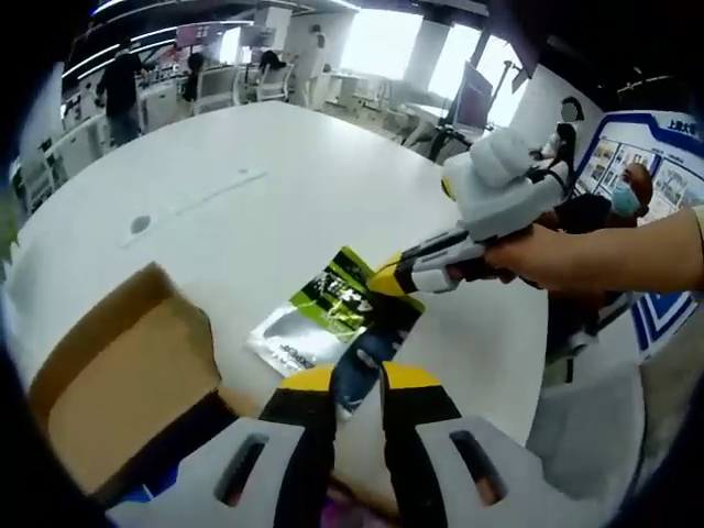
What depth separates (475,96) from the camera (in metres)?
0.588

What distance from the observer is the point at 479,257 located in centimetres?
17.0

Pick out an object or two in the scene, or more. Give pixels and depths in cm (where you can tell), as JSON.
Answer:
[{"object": "white table", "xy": [286, 165], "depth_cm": 41.3}, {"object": "open brown cardboard box", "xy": [121, 374]}, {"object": "seated person", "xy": [627, 193]}, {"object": "soft pouch", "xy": [319, 310], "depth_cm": 23.2}]

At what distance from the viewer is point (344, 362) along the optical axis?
7.94 inches

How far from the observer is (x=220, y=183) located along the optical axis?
33.4 centimetres

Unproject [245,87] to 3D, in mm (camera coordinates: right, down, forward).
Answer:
(-1465, -2238, 2076)

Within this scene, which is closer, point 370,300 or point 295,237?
point 370,300

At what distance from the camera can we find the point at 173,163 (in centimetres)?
35.1

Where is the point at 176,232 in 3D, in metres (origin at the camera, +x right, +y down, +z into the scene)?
(-0.253, -0.041, 0.245)

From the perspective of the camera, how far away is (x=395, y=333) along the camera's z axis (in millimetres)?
234

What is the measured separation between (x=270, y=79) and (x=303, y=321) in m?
3.165

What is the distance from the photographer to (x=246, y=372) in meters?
0.172

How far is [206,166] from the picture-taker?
361mm

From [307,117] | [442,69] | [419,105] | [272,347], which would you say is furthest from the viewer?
[442,69]

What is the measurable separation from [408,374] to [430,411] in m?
0.030

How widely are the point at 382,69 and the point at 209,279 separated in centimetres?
503.8

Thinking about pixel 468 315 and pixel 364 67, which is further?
pixel 364 67

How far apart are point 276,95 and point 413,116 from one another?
1.818 meters
